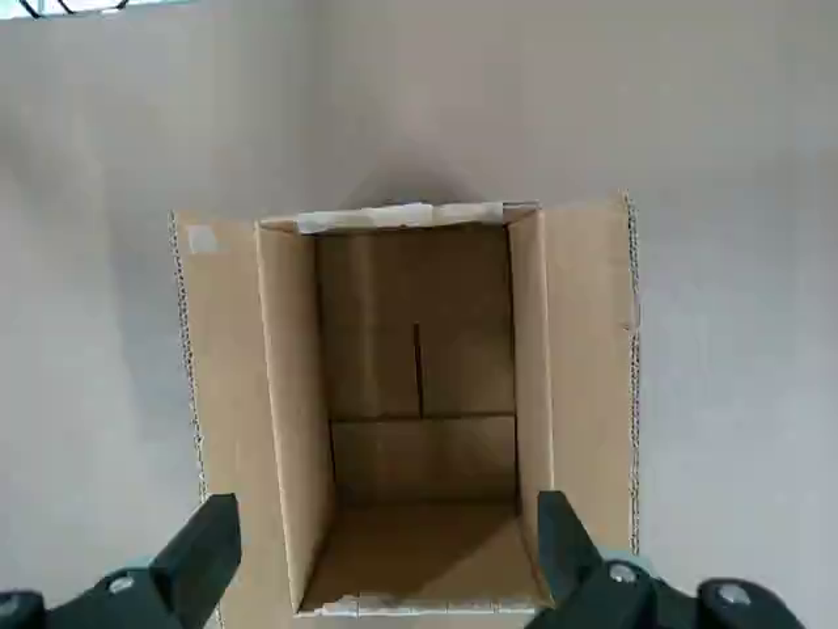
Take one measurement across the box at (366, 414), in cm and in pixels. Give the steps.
Actual size: about 30.7 cm
Edge pixels: (195, 422), (635, 402)
Size in pixels = sqrt((635 - 195)^2 + (422 - 402)^2) = 440 px
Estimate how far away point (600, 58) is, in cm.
56.4
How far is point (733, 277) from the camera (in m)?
0.58
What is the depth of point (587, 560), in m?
0.11
